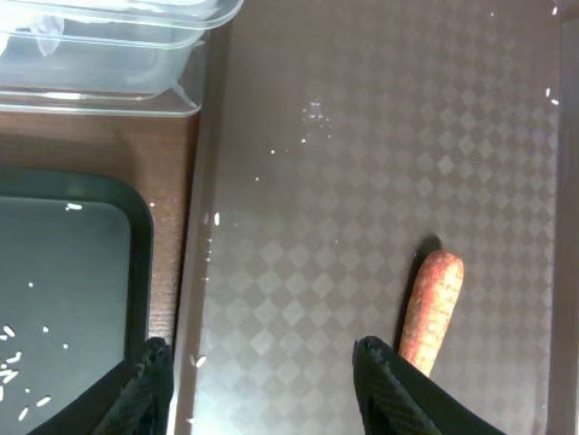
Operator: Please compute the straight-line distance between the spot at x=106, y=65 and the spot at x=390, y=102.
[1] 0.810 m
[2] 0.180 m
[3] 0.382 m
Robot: [2] 0.180 m
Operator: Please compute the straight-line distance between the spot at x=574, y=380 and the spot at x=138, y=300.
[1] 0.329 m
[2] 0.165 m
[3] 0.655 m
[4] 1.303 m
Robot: [1] 0.329 m
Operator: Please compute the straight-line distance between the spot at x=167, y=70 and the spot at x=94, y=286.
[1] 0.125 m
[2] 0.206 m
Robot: [1] 0.125 m
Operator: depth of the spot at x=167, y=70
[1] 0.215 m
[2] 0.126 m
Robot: [1] 0.215 m
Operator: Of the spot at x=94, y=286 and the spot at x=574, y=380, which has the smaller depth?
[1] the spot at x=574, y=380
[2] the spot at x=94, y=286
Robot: [2] the spot at x=94, y=286
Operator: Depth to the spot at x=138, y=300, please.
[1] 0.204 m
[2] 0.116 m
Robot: [1] 0.204 m
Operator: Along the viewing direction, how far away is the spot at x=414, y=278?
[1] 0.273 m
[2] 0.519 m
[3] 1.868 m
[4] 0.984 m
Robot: [1] 0.273 m
